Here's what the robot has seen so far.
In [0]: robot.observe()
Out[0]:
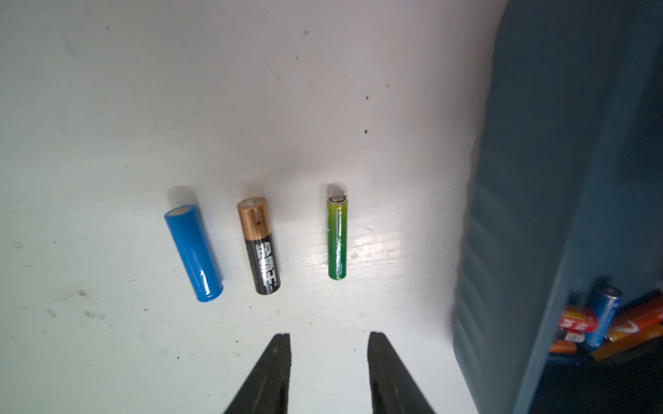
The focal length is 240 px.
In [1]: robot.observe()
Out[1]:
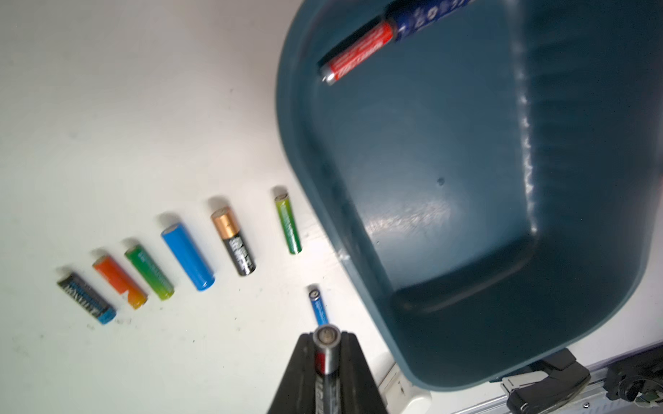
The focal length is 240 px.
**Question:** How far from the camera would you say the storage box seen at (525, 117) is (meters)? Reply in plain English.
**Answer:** About 0.169 m from the camera.

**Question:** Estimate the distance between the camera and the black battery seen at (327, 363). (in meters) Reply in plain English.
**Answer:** Maybe 0.081 m.

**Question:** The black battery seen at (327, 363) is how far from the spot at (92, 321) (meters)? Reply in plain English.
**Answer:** Close to 0.222 m.

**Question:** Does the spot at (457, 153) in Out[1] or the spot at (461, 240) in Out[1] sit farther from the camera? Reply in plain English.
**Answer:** The spot at (461, 240) in Out[1], by depth.

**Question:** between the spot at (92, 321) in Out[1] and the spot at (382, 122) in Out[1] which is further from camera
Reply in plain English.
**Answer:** It would be the spot at (92, 321) in Out[1].

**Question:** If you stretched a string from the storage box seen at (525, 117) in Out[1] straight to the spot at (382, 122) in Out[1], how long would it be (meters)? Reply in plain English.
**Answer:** Looks like 0.103 m.

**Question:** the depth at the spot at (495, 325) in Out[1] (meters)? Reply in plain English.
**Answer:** 0.195 m, roughly.

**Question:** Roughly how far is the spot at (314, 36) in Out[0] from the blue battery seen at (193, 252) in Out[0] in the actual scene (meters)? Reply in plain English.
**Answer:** About 0.107 m.

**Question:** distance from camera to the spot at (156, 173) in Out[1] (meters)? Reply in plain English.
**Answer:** It's about 0.156 m away.

